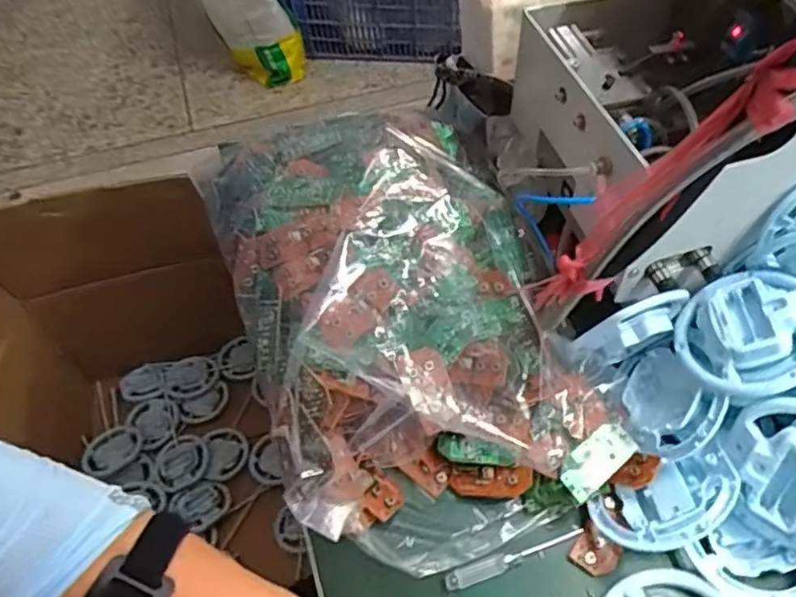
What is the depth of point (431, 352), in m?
0.425
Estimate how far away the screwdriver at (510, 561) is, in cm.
42.9
